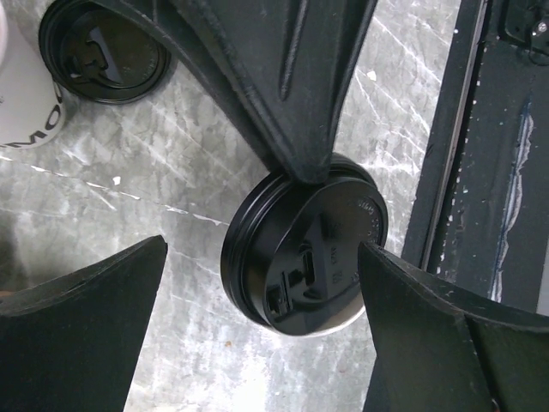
Operator: Between the spot at pixel [348, 43] and the spot at pixel [188, 121], which is further from where the shot was taken?
Robot: The spot at pixel [188, 121] is more distant.
Operator: depth of the spot at pixel [352, 40]
Robot: The spot at pixel [352, 40] sits about 4.5 inches away.
Operator: Can you tell me whether the spot at pixel [113, 245] or the spot at pixel [471, 393] is closer to the camera?
Robot: The spot at pixel [471, 393] sits closer.
Operator: Can you tell how far the spot at pixel [474, 154] is from the camera?
Robot: Estimated at 13.1 inches.
